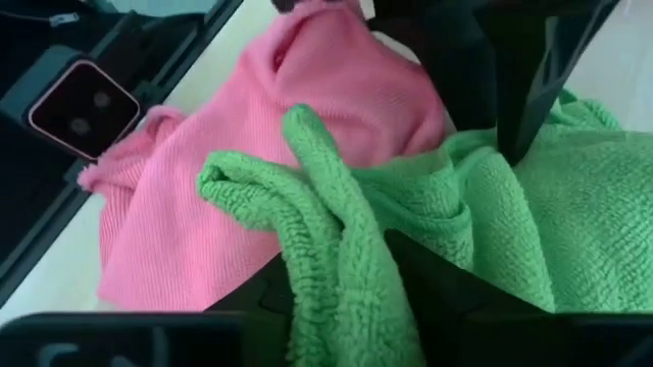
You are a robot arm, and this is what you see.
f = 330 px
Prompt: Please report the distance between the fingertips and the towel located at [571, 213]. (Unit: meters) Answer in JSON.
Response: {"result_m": 0.077}

